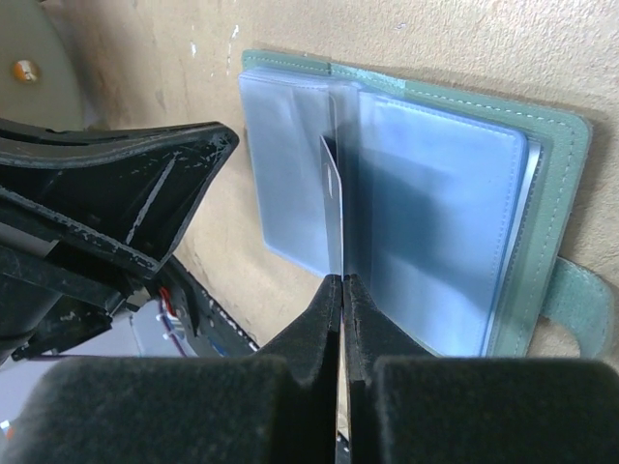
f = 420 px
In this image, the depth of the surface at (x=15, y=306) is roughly 18.5cm.
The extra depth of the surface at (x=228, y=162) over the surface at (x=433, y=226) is 13.3cm.
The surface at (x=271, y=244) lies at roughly 23.0cm from the camera.
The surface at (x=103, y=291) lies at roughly 19.2cm from the camera.
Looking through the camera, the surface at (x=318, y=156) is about 17.8cm away.
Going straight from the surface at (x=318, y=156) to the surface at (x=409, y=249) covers 5.6cm.
